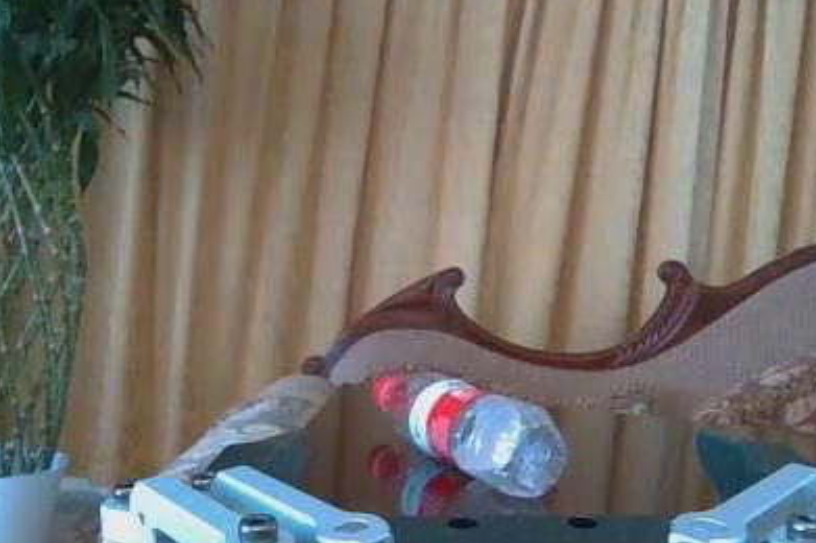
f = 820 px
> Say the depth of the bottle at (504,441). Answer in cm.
57.1 cm
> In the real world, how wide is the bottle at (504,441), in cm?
5.5 cm
